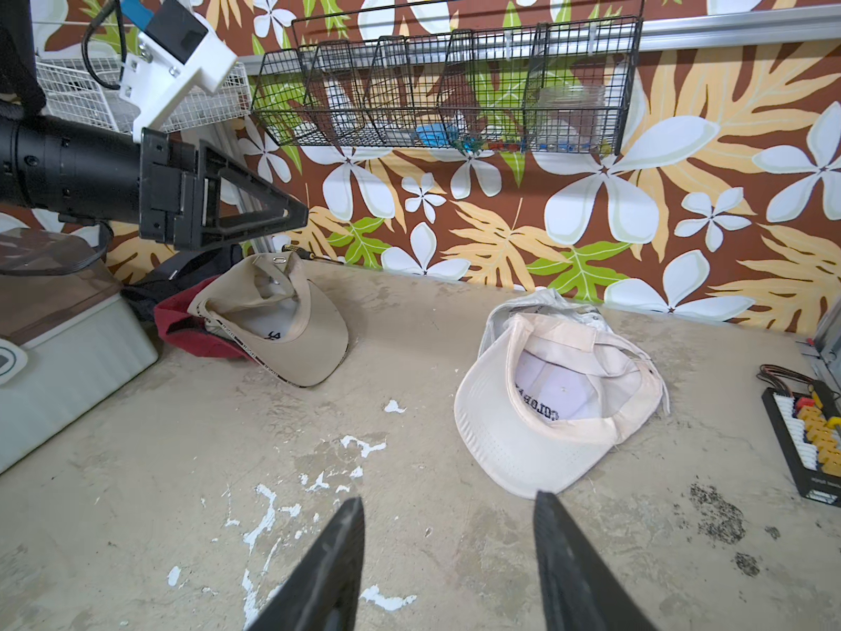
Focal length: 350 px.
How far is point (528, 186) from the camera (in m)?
0.637
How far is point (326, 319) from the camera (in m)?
0.592
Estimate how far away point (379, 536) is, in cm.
37.0
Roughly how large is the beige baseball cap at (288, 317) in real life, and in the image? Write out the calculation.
True size ≈ 21.7 cm
Edge pixels: (226, 272), (343, 357)
Size in the image = √((343 - 226)² + (357 - 272)²) = 145 px
